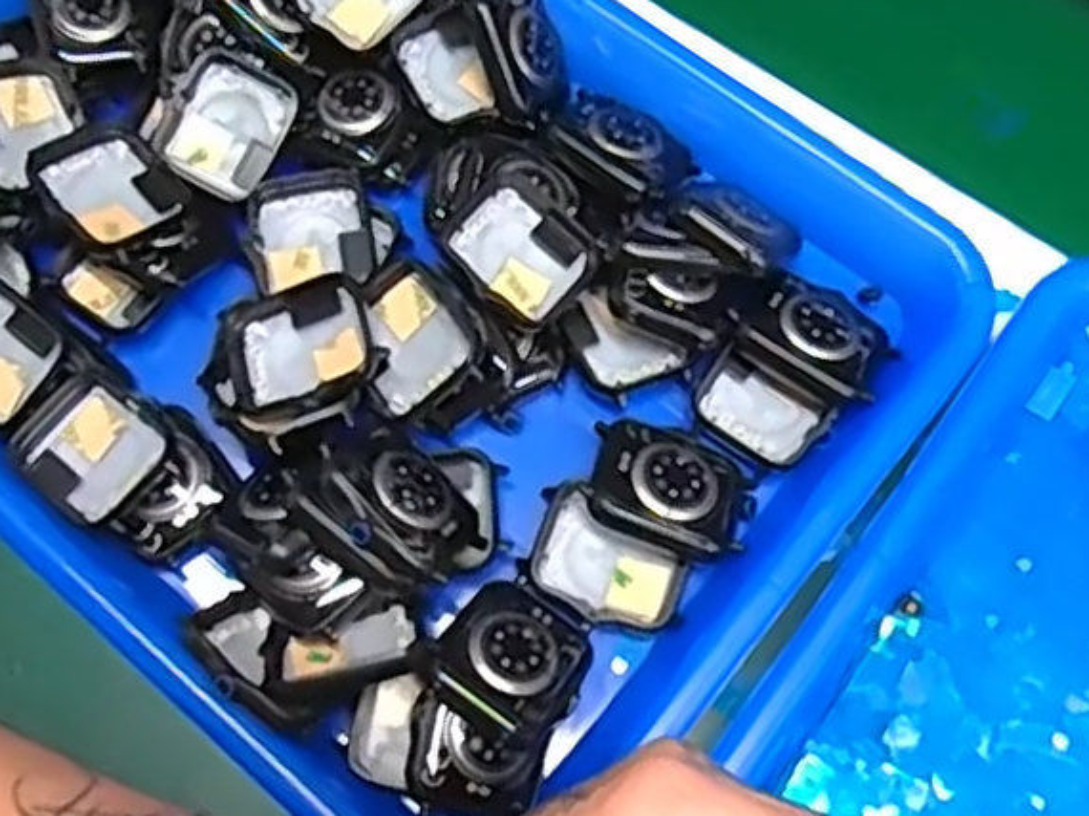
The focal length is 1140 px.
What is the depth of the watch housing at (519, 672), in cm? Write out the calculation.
Edge pixels: (457, 613), (568, 711)
Real size ≈ 4.0 cm
Size in pixels = √((568 - 457)² + (711 - 613)²) = 148 px
Distance from the camera = focal length · real size / size in pixels = 1140 · 4.0 / 148 = 30.8 cm
